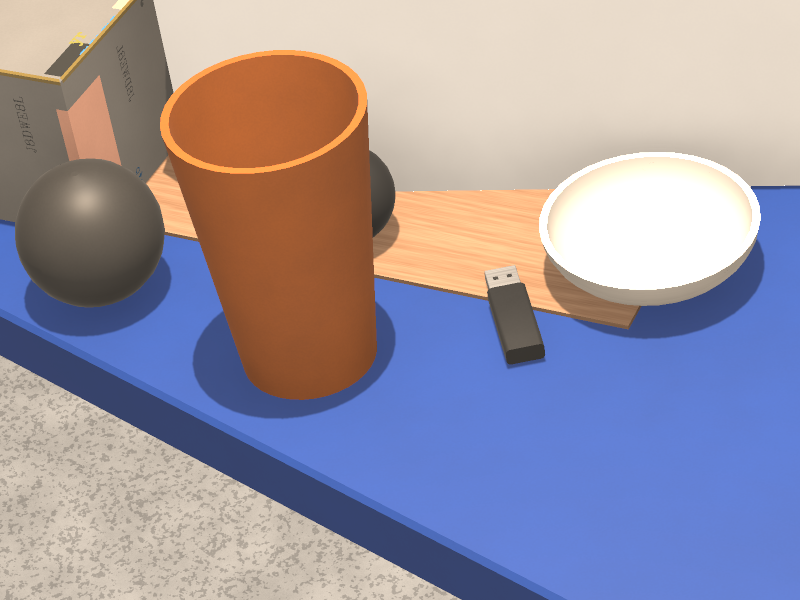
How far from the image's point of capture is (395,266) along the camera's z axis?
3.038ft

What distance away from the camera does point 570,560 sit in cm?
80.0

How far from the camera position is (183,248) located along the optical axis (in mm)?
953

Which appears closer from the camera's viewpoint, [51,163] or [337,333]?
[337,333]

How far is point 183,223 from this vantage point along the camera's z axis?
3.158 feet

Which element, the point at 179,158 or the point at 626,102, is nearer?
the point at 179,158

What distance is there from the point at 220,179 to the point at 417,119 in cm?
15.3

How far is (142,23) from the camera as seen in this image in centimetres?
95.9

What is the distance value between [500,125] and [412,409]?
13.1cm

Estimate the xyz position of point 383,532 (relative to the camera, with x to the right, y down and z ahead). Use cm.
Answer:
(-0.6, 8.1, 83.7)

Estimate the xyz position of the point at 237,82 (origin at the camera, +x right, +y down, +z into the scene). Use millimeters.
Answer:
(-57, -77, 853)

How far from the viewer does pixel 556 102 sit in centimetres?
92.3

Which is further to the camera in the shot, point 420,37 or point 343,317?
point 420,37

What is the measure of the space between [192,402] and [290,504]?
5.3 centimetres

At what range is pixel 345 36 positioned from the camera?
0.92 metres

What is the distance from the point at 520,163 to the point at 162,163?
0.15 m

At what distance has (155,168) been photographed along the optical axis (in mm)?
990
